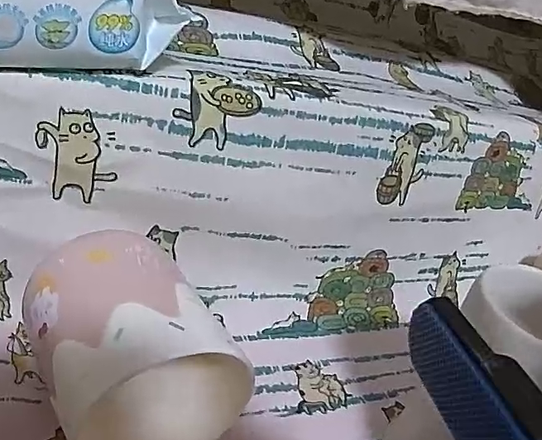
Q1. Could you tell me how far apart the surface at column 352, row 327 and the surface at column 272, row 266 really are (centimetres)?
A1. I'd say 8.0 centimetres.

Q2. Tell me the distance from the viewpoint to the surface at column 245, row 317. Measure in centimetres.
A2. 32.8 centimetres, roughly.

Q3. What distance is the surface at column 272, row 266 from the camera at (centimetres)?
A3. Depth: 32.5 centimetres.

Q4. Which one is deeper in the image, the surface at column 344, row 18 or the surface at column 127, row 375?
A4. The surface at column 344, row 18 is further away.

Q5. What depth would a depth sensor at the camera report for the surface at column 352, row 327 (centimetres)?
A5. I'd say 35.5 centimetres.

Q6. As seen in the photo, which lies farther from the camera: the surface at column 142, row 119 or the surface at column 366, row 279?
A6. The surface at column 366, row 279 lies farther out.

